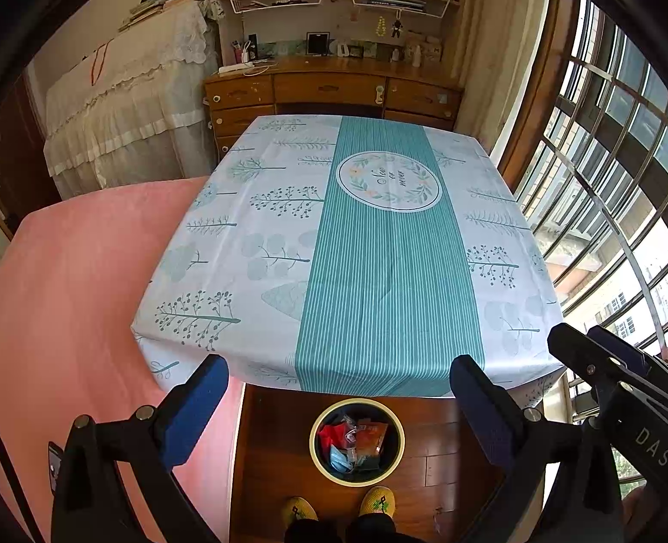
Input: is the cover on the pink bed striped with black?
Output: no, it's a plain pink.
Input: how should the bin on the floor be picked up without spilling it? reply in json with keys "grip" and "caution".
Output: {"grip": "hold the rim on opposite sides", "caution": "keep it upright so the wrappers inside don't fall out"}
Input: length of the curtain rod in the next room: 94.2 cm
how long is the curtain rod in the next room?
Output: it's 94.2 cm long.
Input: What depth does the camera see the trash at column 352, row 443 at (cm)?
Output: 64 centimetres
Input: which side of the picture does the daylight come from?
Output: it comes in from the right, through the barred window.
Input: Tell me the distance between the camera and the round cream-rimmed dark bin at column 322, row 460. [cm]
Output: 56 centimetres
